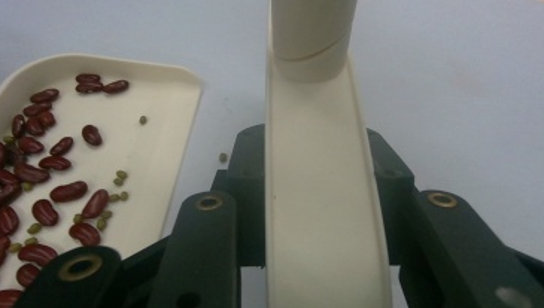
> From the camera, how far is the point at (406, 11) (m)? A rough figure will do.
Approximately 0.27 m.
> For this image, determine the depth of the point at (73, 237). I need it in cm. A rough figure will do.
16 cm or so.
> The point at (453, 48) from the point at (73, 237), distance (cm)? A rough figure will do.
Roughly 27 cm.
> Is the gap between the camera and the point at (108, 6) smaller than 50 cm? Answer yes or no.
yes
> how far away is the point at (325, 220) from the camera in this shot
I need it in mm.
That's 71 mm.
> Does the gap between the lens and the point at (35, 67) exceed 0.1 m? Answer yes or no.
yes
